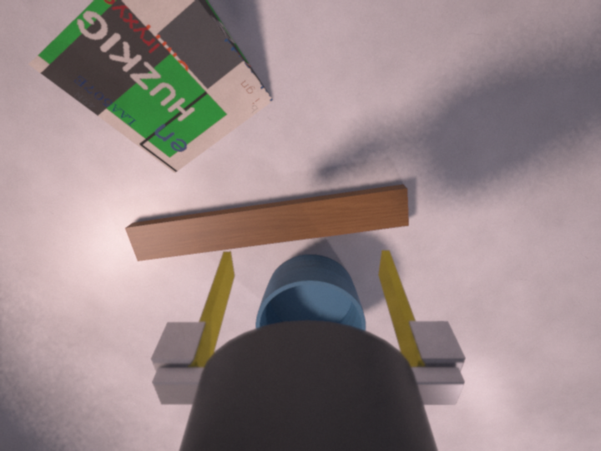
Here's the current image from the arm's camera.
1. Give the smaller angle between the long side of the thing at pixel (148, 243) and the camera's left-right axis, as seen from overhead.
about 9 degrees
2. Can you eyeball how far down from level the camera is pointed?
about 68 degrees
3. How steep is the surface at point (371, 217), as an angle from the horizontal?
about 0 degrees
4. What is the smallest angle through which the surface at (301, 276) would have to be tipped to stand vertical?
about 3 degrees
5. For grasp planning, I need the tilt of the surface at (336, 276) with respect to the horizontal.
about 86 degrees
